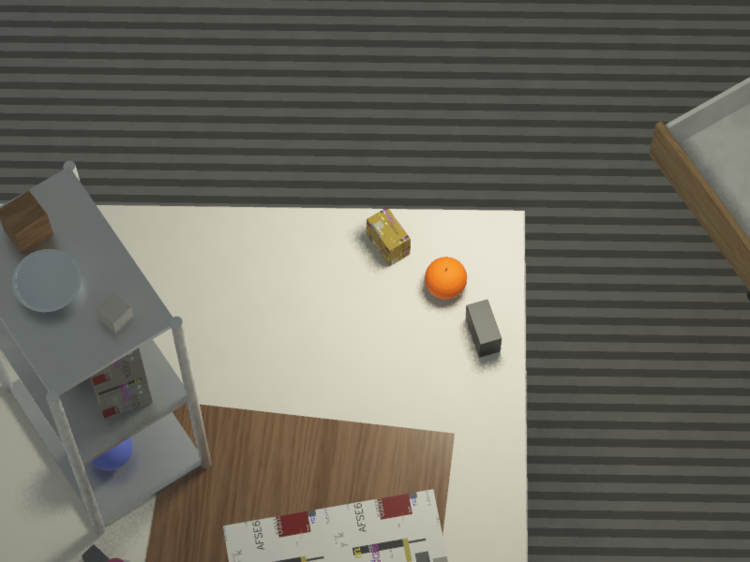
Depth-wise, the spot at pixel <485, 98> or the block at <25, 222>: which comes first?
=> the block at <25, 222>
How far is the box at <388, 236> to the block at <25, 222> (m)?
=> 0.71 metres
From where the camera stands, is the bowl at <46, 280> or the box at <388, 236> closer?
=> the bowl
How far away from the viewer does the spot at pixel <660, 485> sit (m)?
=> 4.35 metres
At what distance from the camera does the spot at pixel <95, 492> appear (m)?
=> 3.35 metres
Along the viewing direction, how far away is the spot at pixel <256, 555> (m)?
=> 3.32 metres
